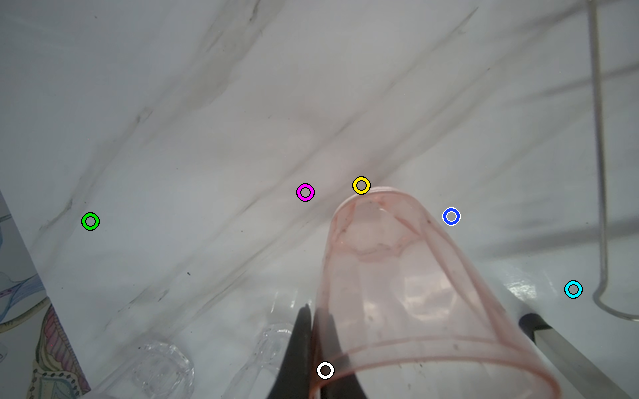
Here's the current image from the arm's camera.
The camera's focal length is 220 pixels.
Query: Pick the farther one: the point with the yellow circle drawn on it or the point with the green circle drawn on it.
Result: The farther one is the point with the green circle drawn on it.
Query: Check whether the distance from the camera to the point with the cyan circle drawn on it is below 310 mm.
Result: yes
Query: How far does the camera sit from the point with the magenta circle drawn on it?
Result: Roughly 168 mm from the viewpoint.
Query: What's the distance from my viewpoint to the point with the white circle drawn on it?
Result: Close to 66 mm.
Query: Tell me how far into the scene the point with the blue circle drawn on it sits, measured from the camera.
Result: It's 158 mm away.
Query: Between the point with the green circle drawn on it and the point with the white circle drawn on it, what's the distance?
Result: Looks like 239 mm.
